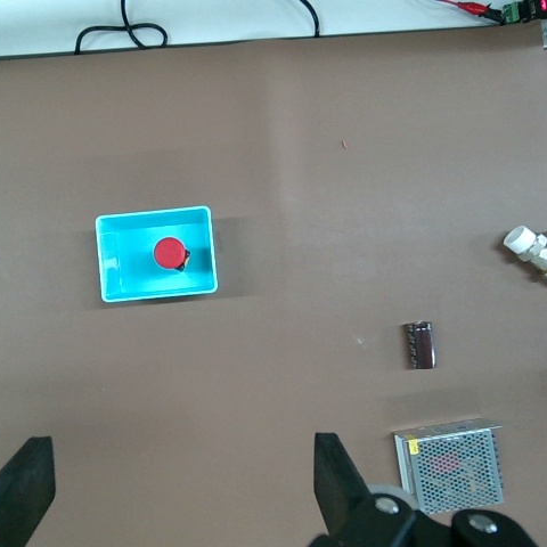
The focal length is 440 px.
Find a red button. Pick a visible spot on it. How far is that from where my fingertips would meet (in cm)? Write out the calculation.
Where the fingertips would meet: at (186, 445), depth ~ 16.4 cm
Red button: at (171, 252), depth ~ 53.3 cm
Ahead = object depth - fingertip depth = 53.3 - 16.4 = 36.9 cm
Right of the fingertips ~ -4.1 cm
Down from the fingertips ~ -9.4 cm
Distance = sqrt(ahead**2 + right**2 + down**2) = sqrt(36.9**2 + (-4.1)**2 + (-9.4)**2) = 38.3 cm
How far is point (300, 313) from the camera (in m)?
0.61
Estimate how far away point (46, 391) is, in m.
0.61
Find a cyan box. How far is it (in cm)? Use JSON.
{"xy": [155, 218], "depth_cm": 57.2}
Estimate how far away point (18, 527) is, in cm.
12.2
